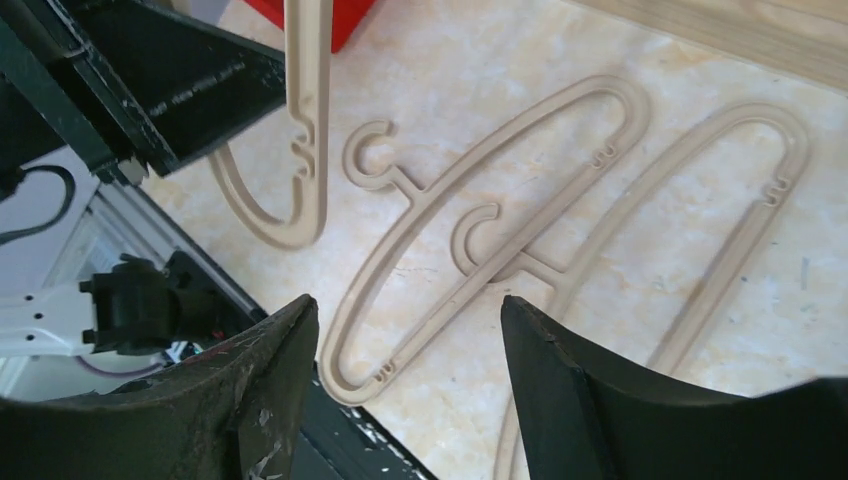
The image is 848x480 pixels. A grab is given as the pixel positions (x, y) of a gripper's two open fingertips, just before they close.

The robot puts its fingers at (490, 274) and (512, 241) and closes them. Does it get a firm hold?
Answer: No

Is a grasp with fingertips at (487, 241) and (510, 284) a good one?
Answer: Yes

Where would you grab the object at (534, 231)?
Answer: [[488, 244], [515, 272]]

